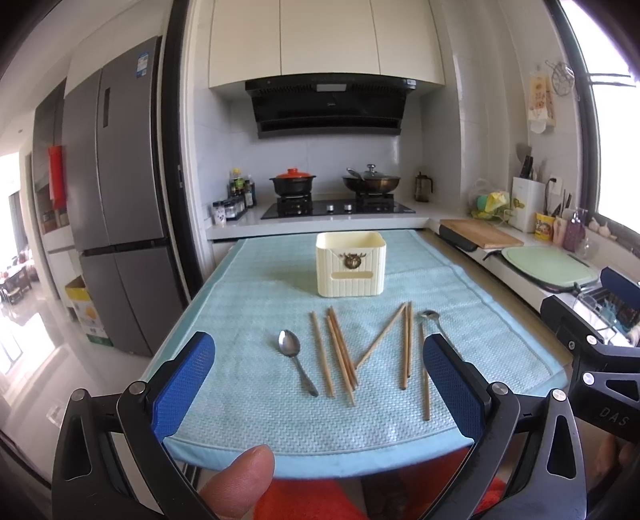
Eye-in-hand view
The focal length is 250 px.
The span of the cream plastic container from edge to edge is 6.3 inches.
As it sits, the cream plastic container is 4.9 inches tall.
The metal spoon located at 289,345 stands 1.0 inches high.
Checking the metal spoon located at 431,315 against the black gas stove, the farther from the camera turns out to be the black gas stove.
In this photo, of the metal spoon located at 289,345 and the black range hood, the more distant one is the black range hood.
